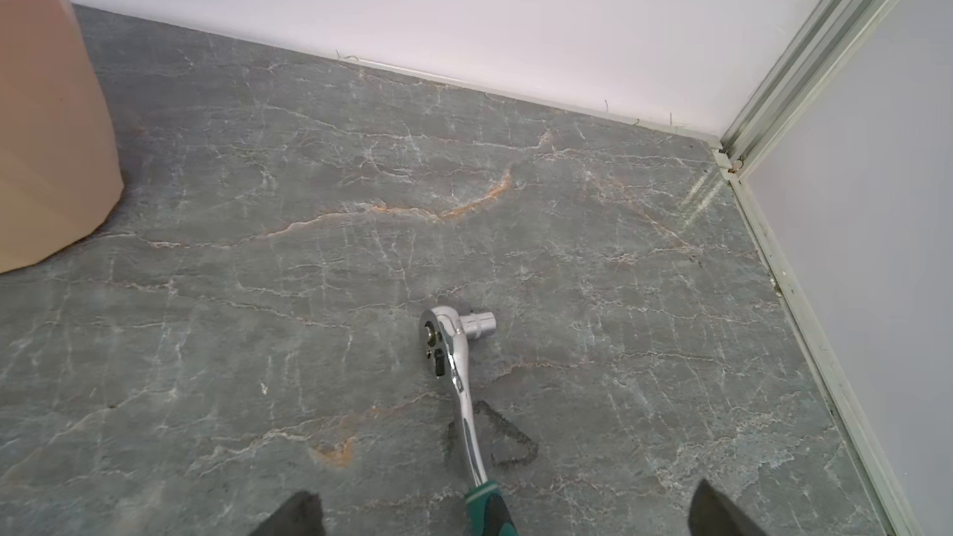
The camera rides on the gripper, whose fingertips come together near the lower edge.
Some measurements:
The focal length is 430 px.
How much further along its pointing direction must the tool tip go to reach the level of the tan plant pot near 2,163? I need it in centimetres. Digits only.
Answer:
10.9
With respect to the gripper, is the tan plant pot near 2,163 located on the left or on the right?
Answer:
left
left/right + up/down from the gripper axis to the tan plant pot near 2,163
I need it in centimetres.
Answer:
left 19.6 / up 4.6
